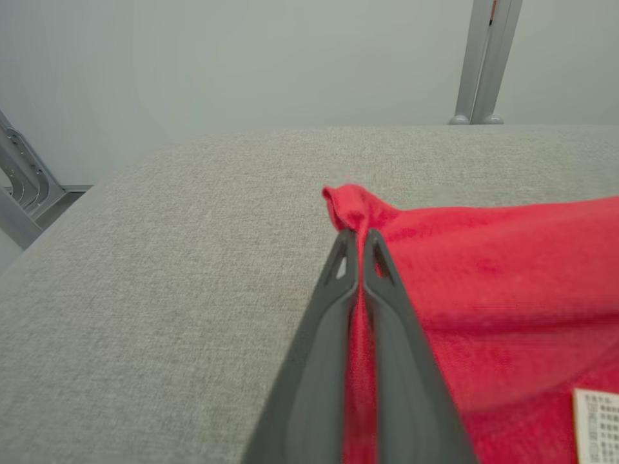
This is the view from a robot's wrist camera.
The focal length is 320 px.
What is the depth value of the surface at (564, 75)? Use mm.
About 473 mm.
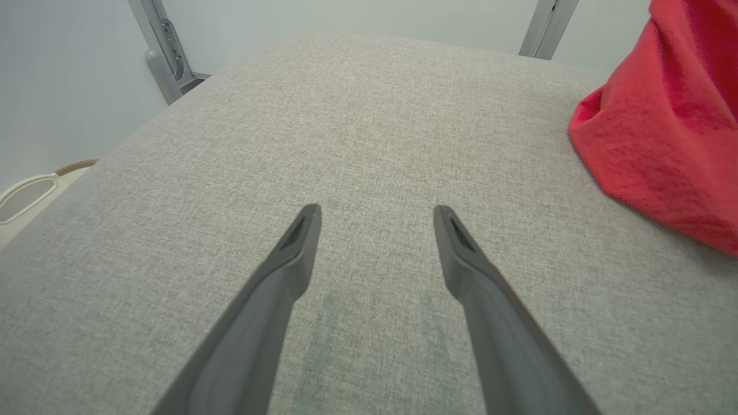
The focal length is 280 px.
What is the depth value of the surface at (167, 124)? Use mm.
About 244 mm.
